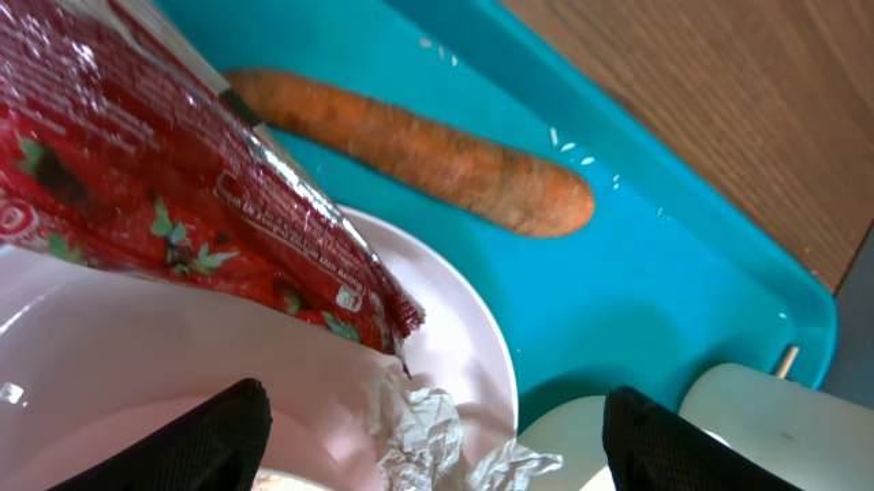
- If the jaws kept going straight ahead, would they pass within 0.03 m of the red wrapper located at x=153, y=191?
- No
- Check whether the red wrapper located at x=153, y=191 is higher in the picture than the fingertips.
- Yes
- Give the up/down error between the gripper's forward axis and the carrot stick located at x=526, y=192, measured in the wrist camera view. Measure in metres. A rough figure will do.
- 0.03 m up
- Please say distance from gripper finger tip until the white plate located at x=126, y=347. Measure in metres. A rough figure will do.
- 0.09 m
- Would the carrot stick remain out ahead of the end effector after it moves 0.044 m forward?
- Yes
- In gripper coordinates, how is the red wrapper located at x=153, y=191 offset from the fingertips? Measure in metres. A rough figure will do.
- 0.06 m left, 0.04 m up, 0.01 m forward
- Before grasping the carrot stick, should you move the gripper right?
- Yes
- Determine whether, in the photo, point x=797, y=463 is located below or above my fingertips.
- Below
